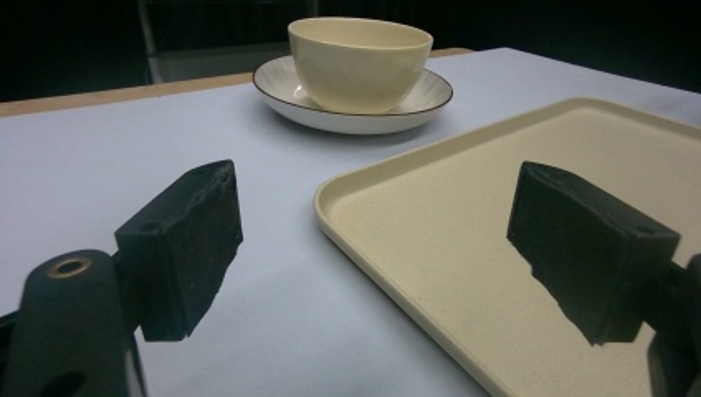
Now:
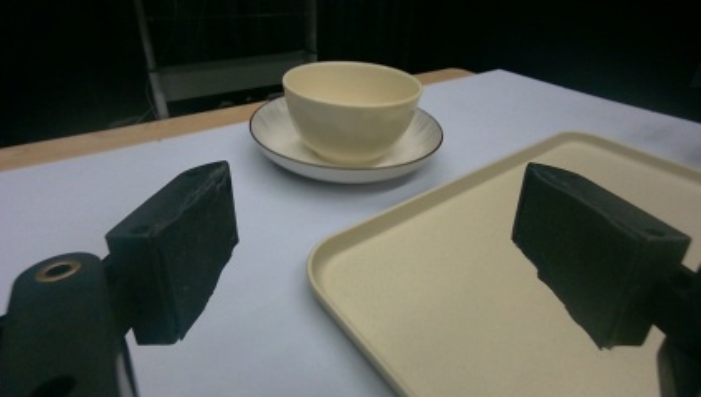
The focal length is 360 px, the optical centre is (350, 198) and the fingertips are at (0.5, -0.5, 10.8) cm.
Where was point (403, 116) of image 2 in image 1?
[412, 65]
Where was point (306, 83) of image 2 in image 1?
[312, 31]
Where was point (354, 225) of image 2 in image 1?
[361, 168]
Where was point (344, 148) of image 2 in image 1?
[352, 98]
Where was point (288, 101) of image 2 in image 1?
[293, 53]
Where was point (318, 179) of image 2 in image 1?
[324, 130]
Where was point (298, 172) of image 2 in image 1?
[303, 123]
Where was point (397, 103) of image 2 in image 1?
[407, 48]
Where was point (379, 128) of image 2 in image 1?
[388, 75]
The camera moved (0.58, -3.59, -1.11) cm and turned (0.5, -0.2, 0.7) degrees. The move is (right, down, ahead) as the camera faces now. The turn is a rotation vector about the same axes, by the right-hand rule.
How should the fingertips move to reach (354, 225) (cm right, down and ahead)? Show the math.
Match in image 1: (361, 168)
Lens distortion: small
With the camera's turn undone = (361, 168) rotated by (-0.5, 0.2, -0.7) degrees = (362, 171)
Disparity in y = 171 - 225 = -54 px
Pixels from centre = 171 - 198 = -27 px
Depth = (focal length × move down - pixels from centre × move ahead) / disparity = (360 × (-3.59) - (-27) × (-1.11)) / (-54) = (-1292.4 - 29.97) / (-54) = -1322.37 / (-54) = 24.5 cm
Right of the camera = (x - centre x) × depth / focal length = (354 - 350) × 24.5 / 360 = 0.3 cm
Down from the camera = (y - centre y) × depth / focal length = (225 - 198) × 24.5 / 360 = 1.8 cm
Offset = (right, down, depth) - fingertips = (0.3, 1.8, 24.5) - (0.5, -0.5, 10.8) = (-0.2, 2.3, 13.7) cm
Between the fingers? no
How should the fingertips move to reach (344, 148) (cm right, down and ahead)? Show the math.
Match in image 1: (352, 98)
Lens distortion: small
With the camera's turn undone = (352, 98) rotated by (-0.5, 0.2, -0.7) degrees = (352, 101)
Disparity in y = 101 - 148 = -47 px
Pixels from centre = 101 - 198 = -97 px
Depth = (focal length × move down - pixels from centre × move ahead) / disparity = (360 × (-3.59) - (-97) × (-1.11)) / (-47) = (-1292.4 - 107.67) / (-47) = -1400.07 / (-47) = 29.8 cm
Right of the camera = (x - centre x) × depth / focal length = (344 - 350) × 29.8 / 360 = -0.5 cm
Down from the camera = (y - centre y) × depth / focal length = (148 - 198) × 29.8 / 360 = -4.1 cm
Offset = (right, down, depth) - fingertips = (-0.5, -4.1, 29.8) - (0.5, -0.5, 10.8) = (-1.0, -3.6, 19.0) cm
Between the fingers? no
